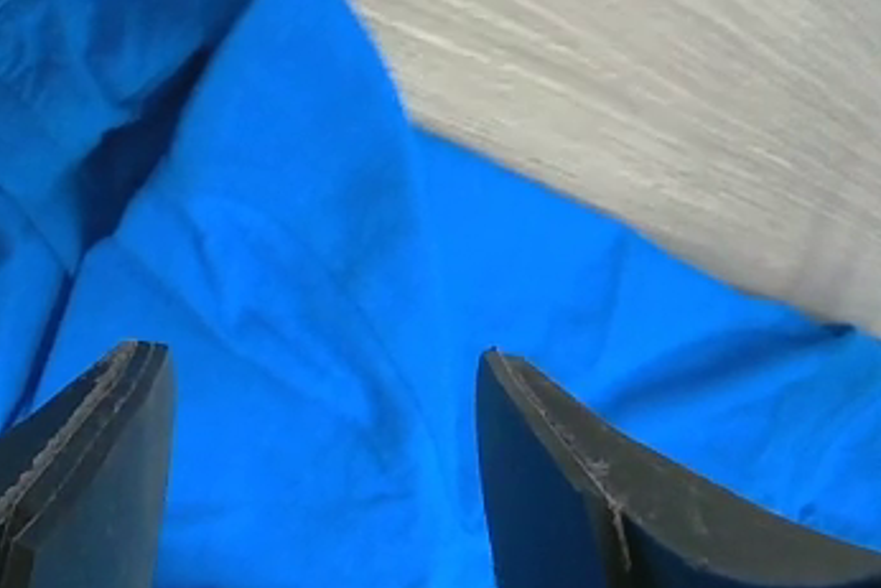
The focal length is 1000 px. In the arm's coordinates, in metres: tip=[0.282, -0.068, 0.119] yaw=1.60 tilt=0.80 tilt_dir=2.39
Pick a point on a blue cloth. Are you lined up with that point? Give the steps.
Blue cloth: pixel (146, 136)
Spot straight below the gripper: (89, 223)
Offset right in the picture ≈ 0.013 m
Offset up in the picture ≈ 0.018 m
Picture right, in the arm's axes = (cos(yaw), sin(yaw)) = (cos(1.60), sin(1.60)) = (-0.029, 1.000)
Picture up, in the arm's axes = (-sin(yaw), cos(yaw)) = (-1.000, -0.029)
Move = offset right × picture right + offset up × picture up = 0.013 × (-0.029, 1.000) + 0.018 × (-1.000, -0.029) = (-0.018, 0.012) m
New position = tip + move = (0.282, -0.068) + (-0.018, 0.012) = (0.264, -0.056) m
Length of the move = √((-0.018)² + 0.012²) = 0.022 m
Lined up (within 0.02 m)? 0.022 ≥ 0.02, so no
